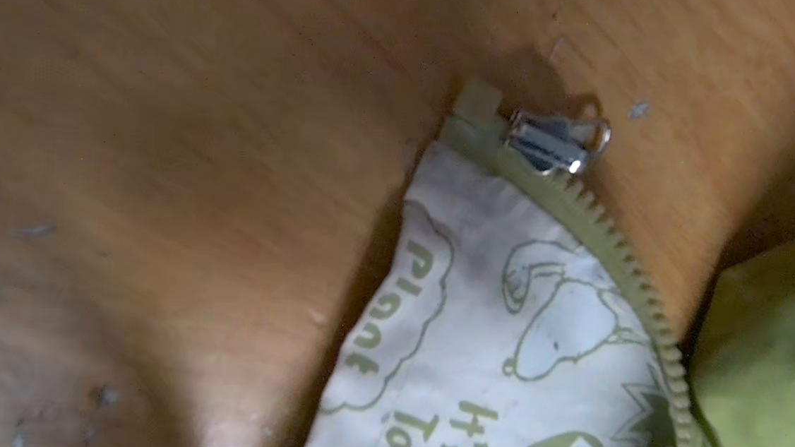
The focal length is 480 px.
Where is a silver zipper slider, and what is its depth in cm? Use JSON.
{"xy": [558, 142], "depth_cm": 9.9}
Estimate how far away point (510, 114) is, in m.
0.106
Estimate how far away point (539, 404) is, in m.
0.131
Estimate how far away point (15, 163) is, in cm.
7.9
